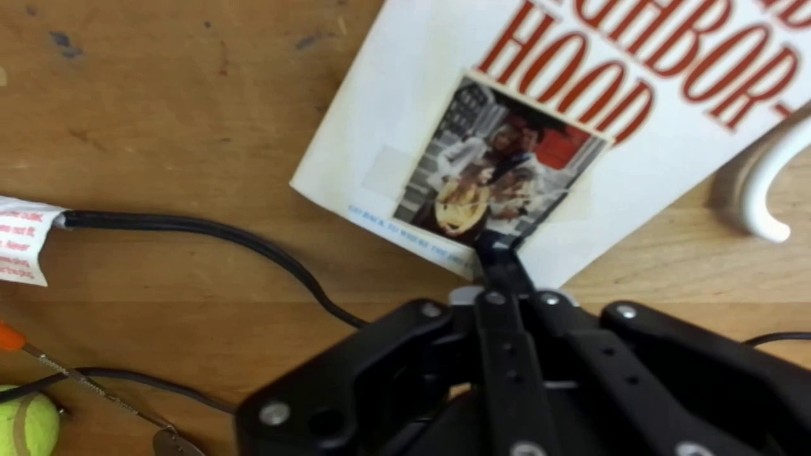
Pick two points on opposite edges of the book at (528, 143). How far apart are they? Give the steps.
Actual size ≈ 13.9 cm
Endpoints: (311, 143), (751, 143)
Size in the image = 751 − 311 = 440 px
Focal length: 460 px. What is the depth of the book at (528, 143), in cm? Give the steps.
Depth = focal length × actual size / size in the image = 460 × 13.9 / 440 = 14.5 cm
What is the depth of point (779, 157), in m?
0.141
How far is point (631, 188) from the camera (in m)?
0.155
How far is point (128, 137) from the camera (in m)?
0.173
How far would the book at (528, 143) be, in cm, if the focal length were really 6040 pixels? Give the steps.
Depth = focal length × actual size / size in the image = 6040 × 13.9 / 440 = 190.8 cm
